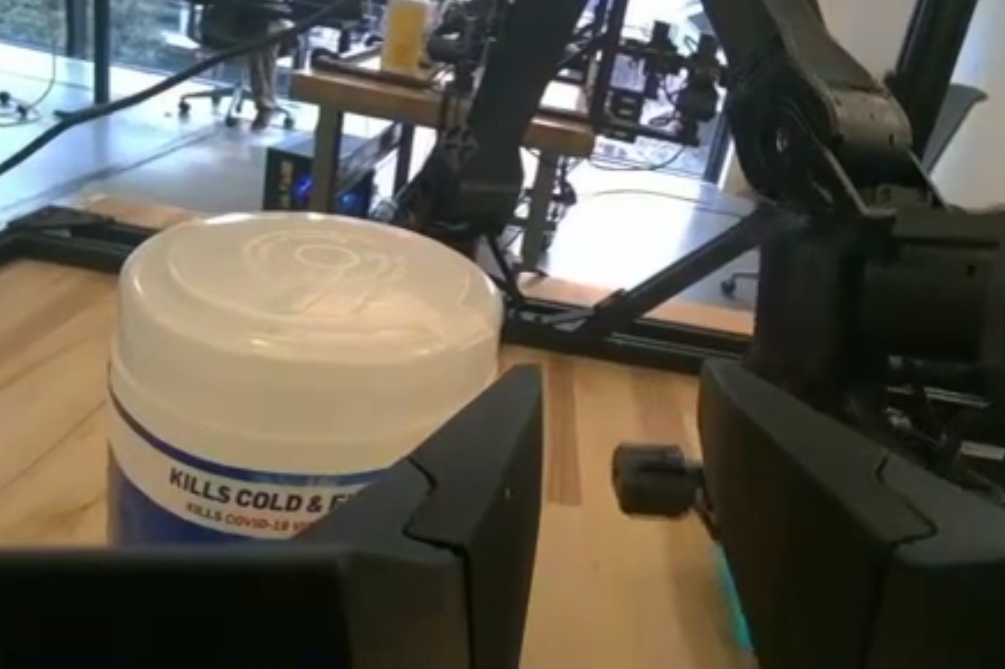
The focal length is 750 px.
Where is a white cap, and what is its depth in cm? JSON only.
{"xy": [307, 335], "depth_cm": 17.7}
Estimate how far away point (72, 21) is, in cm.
422.7
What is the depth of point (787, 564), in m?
0.076
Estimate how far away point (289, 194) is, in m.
2.331
